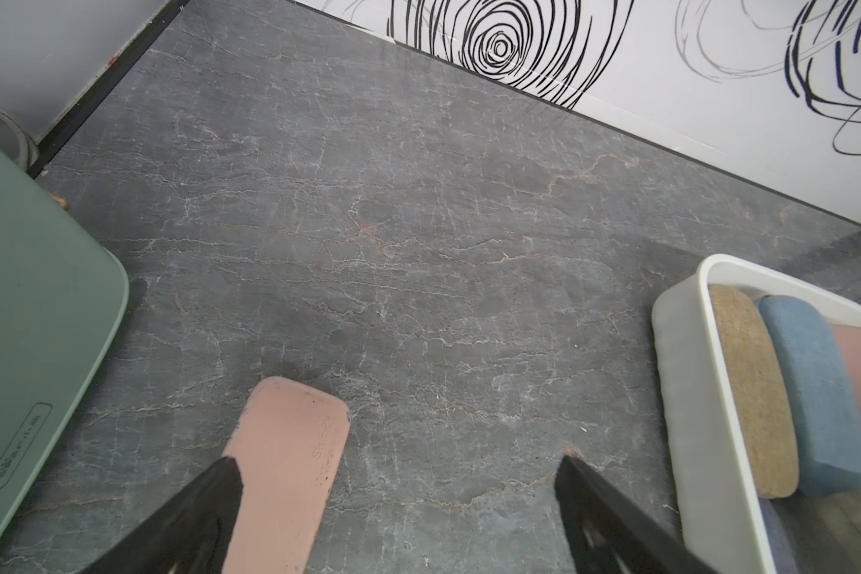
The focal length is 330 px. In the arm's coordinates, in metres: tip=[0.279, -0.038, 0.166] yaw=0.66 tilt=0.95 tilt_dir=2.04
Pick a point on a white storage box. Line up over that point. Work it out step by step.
White storage box: pixel (720, 513)
Going straight down, the gripper lands at: (342, 459)
Gap right in the image ~ 0.259 m
Gap up in the image ~ -0.032 m
Image right, in the arm's axes = (cos(yaw), sin(yaw)) = (cos(0.66), sin(0.66)) = (0.790, 0.613)
Image up, in the arm's axes = (-sin(yaw), cos(yaw)) = (-0.613, 0.790)
Move = gap right * image right + gap up * image up = 0.259 * (0.790, 0.613) + (-0.032) * (-0.613, 0.790) = (0.224, 0.133) m
Target = tip + move = (0.279, -0.038) + (0.224, 0.133) = (0.503, 0.095) m
Length of the move = sqrt(0.224**2 + 0.133**2) = 0.261 m
Lined up already (within 0.02 m)? 0.261 >= 0.02, so no
